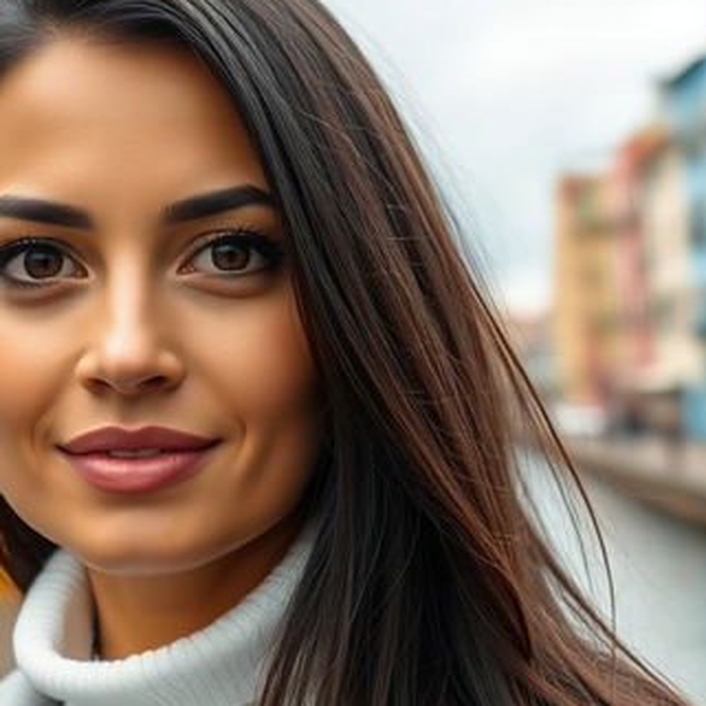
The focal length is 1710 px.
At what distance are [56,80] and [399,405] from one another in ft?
1.10

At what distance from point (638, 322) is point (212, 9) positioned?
55.8m

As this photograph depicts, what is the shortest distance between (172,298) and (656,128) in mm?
49155

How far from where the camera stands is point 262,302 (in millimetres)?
1179

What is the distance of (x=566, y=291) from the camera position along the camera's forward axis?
217 feet

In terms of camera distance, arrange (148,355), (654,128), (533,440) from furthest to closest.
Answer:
(654,128), (533,440), (148,355)

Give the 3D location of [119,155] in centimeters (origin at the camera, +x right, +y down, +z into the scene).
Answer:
(-16, -14, 119)

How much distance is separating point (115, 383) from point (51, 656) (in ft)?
0.87

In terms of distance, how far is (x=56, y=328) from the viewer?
3.94ft

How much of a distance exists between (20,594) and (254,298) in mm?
529

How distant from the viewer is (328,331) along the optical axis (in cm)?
116

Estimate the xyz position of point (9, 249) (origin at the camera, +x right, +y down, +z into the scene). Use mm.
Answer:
(-245, -74, 1232)

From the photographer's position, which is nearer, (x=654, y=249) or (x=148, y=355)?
(x=148, y=355)

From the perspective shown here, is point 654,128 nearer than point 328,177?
No

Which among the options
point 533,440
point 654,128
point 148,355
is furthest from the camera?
point 654,128

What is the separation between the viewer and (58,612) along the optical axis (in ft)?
4.54

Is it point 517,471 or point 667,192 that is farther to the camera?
point 667,192

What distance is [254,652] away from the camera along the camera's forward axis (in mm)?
1241

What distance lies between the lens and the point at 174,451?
3.87ft

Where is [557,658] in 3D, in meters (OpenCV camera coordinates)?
(0.15, 0.22, 1.24)

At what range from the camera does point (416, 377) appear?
1187 millimetres

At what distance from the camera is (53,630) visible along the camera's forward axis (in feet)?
4.49

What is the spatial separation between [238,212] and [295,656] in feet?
1.05
